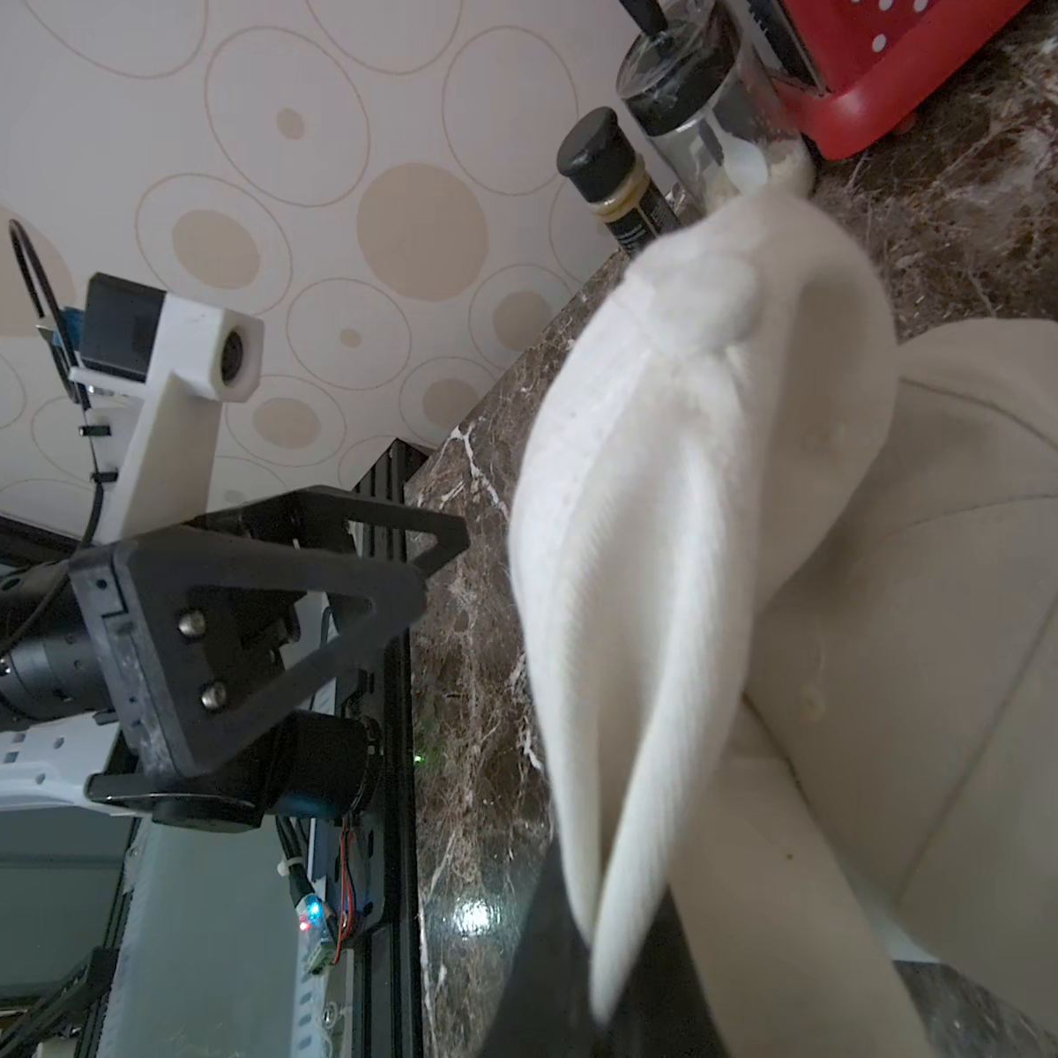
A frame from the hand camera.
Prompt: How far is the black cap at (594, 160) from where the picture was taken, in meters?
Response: 0.320

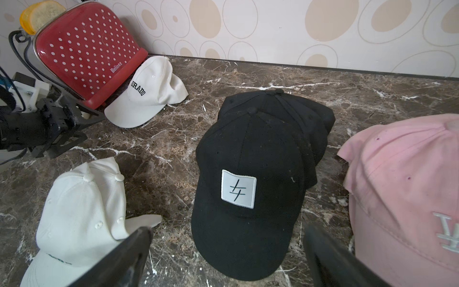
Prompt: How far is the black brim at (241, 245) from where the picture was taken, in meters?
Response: 0.232

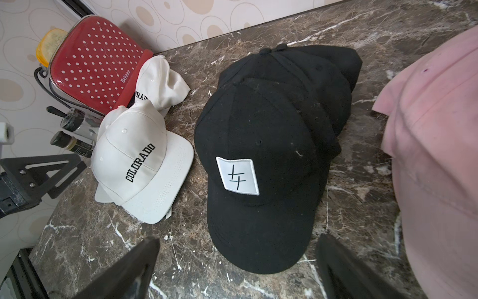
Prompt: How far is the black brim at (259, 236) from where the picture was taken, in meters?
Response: 0.212

